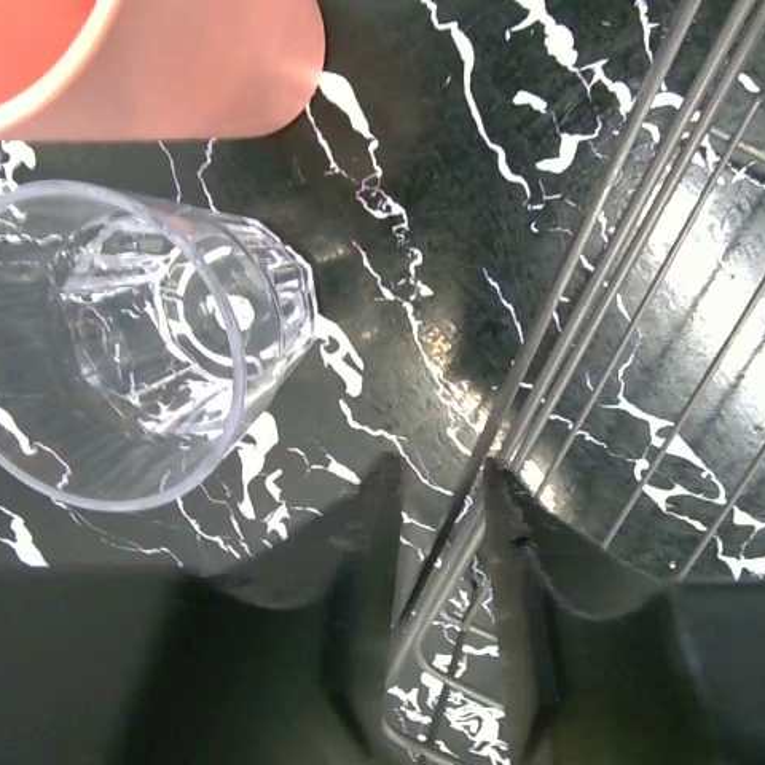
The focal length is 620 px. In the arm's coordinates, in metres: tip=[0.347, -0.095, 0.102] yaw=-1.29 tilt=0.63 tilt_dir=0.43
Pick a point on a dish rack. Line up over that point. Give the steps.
Dish rack: at (706, 367)
Where the gripper would land: (474, 382)
Error right in the picture ≈ 0.085 m
Error up in the picture ≈ 0.009 m
Picture right, in the arm's axes = (cos(yaw), sin(yaw)) = (cos(-1.29), sin(-1.29)) = (0.277, -0.961)
Picture up, in the arm's axes = (-sin(yaw), cos(yaw)) = (0.961, 0.277)
Move = error right · picture right + error up · picture up = 0.085 · (0.277, -0.961) + 0.009 · (0.961, 0.277) = (0.032, -0.079) m
Goal = tip + move = (0.347, -0.095) + (0.032, -0.079) = (0.379, -0.174) m
Distance to move = √(0.032² + (-0.079)²) = 0.085 m
Lined up before the move (within 0.02 m)? 0.085 ≥ 0.02, so no
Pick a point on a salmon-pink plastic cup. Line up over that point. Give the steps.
Salmon-pink plastic cup: at (133, 58)
Where the gripper would land: (474, 382)
Error right in the picture ≈ -0.053 m
Error up in the picture ≈ 0.084 m
Picture right, in the arm's axes = (cos(yaw), sin(yaw)) = (cos(-1.29), sin(-1.29)) = (0.277, -0.961)
Picture up, in the arm's axes = (-sin(yaw), cos(yaw)) = (0.961, 0.277)
Move = error right · picture right + error up · picture up = -0.053 · (0.277, -0.961) + 0.084 · (0.961, 0.277) = (0.066, 0.074) m
Goal = tip + move = (0.347, -0.095) + (0.066, 0.074) = (0.413, -0.021) m
Distance to move = √(0.066² + 0.074²) = 0.099 m
Lined up before the move (within 0.02 m)? 0.099 ≥ 0.02, so no
